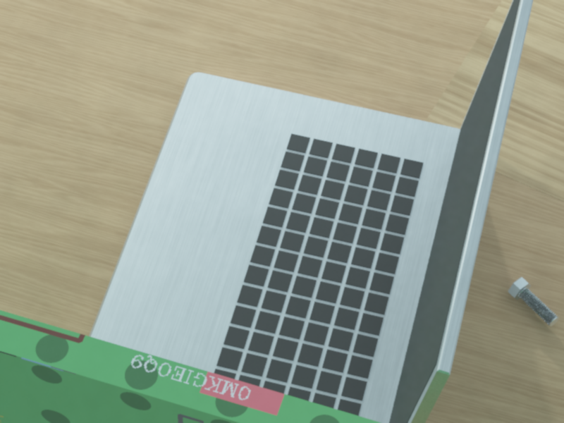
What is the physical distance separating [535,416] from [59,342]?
20.85 inches

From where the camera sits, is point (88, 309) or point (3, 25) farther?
point (3, 25)

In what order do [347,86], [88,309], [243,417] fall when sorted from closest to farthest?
[243,417] → [88,309] → [347,86]

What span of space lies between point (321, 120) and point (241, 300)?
0.19 meters

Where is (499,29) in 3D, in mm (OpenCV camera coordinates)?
(191, -160, 1356)

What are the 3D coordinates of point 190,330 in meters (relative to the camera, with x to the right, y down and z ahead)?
(-0.069, 0.090, 1.159)

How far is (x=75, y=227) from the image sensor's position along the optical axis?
48.23 inches

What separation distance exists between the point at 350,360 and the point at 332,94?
0.871 feet

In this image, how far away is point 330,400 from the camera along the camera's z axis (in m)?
1.13

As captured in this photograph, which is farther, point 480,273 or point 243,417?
point 480,273

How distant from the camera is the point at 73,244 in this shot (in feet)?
3.99

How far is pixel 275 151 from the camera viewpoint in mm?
1258

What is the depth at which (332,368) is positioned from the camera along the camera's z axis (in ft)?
3.75

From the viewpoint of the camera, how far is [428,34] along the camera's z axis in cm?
135.1

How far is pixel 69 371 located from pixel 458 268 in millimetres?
330

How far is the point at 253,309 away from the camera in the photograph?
1.17m

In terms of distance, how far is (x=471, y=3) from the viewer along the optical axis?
1.37 metres
